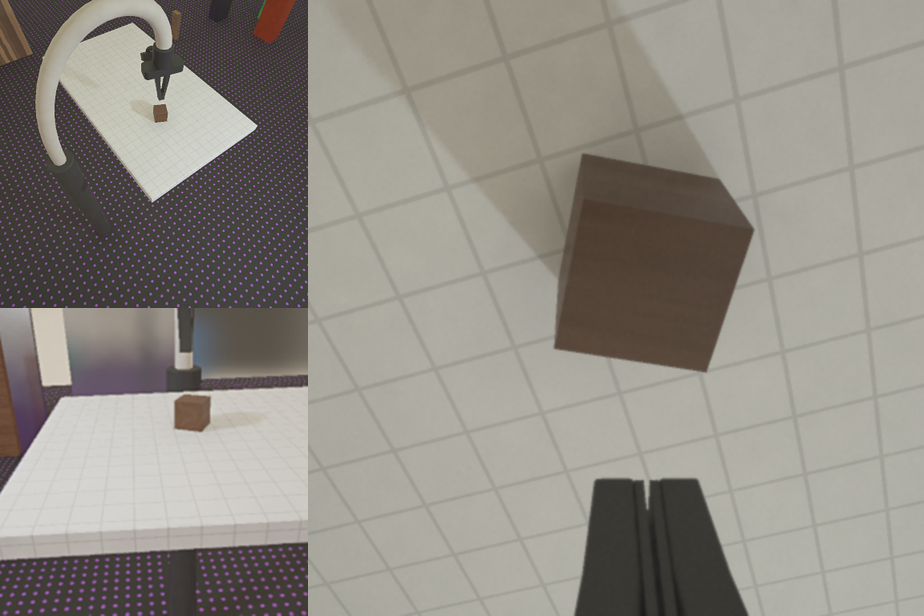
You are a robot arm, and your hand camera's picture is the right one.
* **deeper object, pixel (507, 422) vs the block seen at (648, 265):** Pixel (507, 422)
* **pixel (918, 515) ↔ the block seen at (648, 265) distance:** 8 inches
* **sensor-to-pixel (918, 515) distance:** 11 inches
* **camera range to pixel (457, 90):** 8 inches
* **pixel (769, 459) camera range:** 11 inches
* **Euclidean distance pixel (497, 528) to pixel (769, 459):** 5 inches
* **estimated depth of pixel (497, 528):** 11 inches
